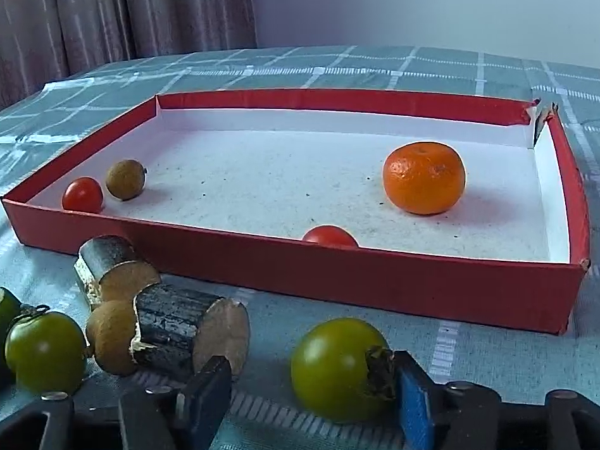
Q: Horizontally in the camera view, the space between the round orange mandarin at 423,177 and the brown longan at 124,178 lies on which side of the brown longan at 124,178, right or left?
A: right
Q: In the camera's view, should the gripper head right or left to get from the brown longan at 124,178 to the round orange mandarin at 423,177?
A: right
